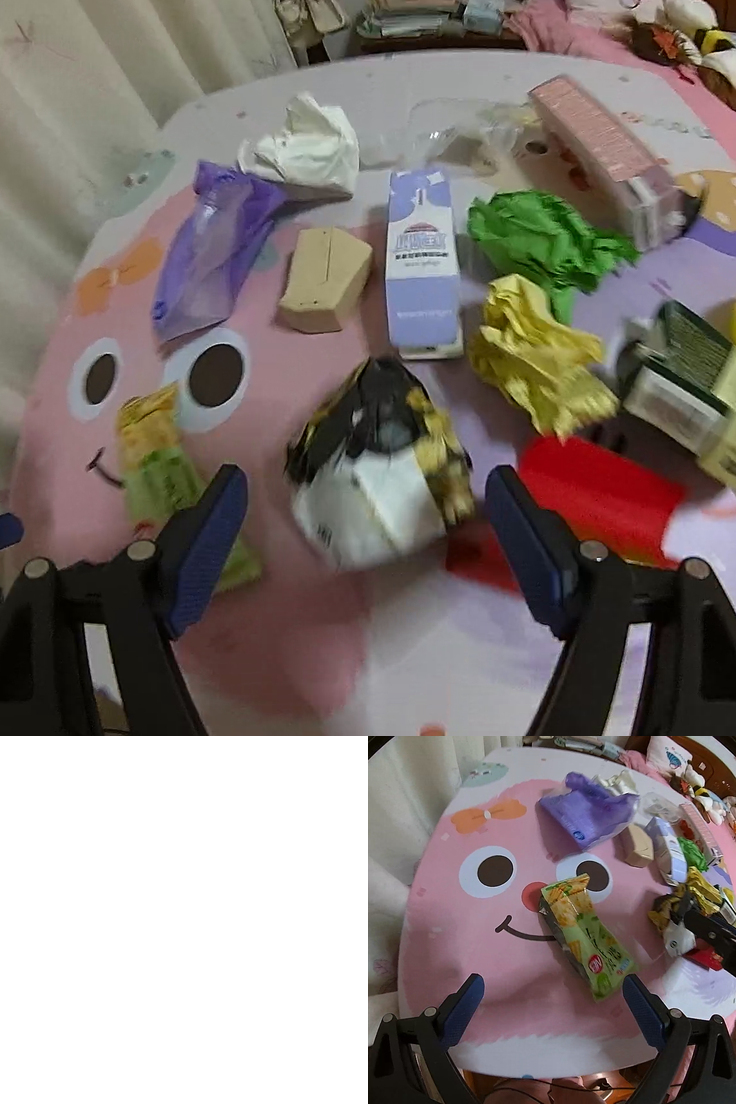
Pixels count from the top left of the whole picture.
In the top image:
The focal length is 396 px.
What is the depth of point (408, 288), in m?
0.182
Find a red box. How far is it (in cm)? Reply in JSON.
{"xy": [590, 496], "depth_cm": 14.7}
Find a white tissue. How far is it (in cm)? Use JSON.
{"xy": [313, 141], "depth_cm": 22.3}
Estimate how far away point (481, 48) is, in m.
0.757
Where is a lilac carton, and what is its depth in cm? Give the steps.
Pixel: (423, 264)
Opposite edges: (385, 266), (458, 263)
Size in pixels = √((458 - 385)² + (266 - 263)²) = 73 px
Real size ≈ 3.5 cm
Depth = focal length · real size / size in pixels = 396 · 3.5 / 73 = 19.0 cm
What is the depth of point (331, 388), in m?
0.207
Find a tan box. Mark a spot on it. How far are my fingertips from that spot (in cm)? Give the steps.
Where the fingertips would meet: at (369, 472), depth ≈ 12.9 cm
Tan box: at (327, 283), depth ≈ 20.6 cm
Ahead = object depth - fingertip depth = 20.6 - 12.9 = 7.7 cm
Right of the fingertips ≈ -2.2 cm
Down from the fingertips ≈ -7.9 cm
Distance = √(ahead² + right² + down²) = √(7.7² + (-2.2)² + (-7.9)²) = 11.2 cm
